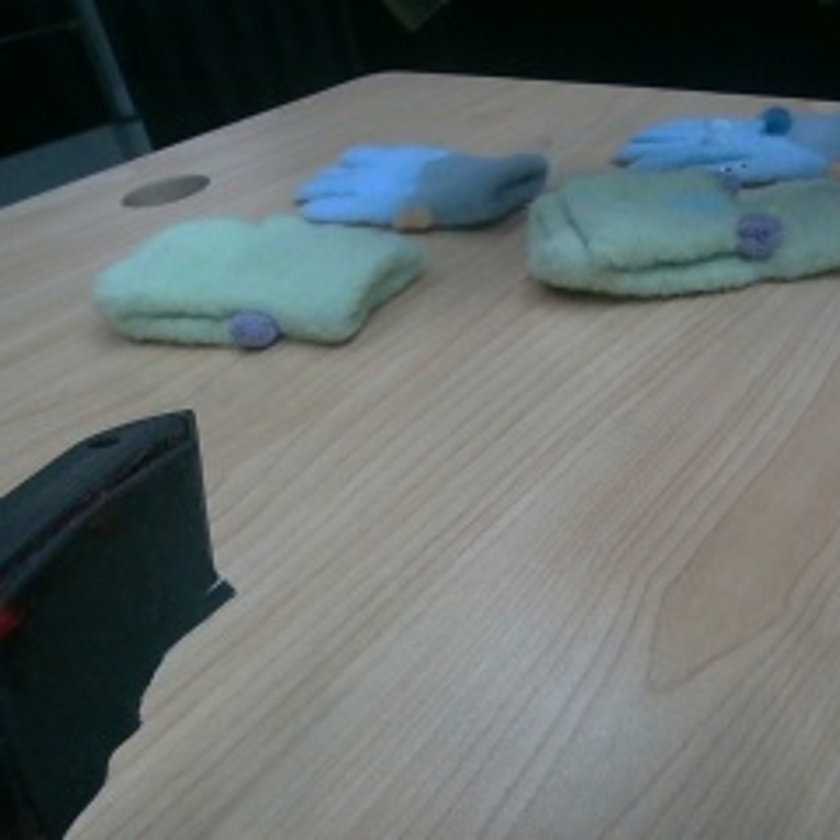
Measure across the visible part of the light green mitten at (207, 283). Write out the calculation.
Actual size ≈ 11.5 cm
Edge pixels: (96, 283), (411, 283)
Apparent size = 411 - 96 = 315 px
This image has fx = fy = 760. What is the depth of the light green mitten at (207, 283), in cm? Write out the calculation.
Distance from the camera = focal length · actual size / apparent size = 760 · 11.5 / 315 = 27.7 cm
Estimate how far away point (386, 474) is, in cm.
20.6
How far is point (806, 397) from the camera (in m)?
0.211
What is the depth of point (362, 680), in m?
0.153
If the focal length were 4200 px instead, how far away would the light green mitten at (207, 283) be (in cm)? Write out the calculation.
Distance from the camera = focal length · actual size / apparent size = 4200 · 11.5 / 315 = 153.3 cm
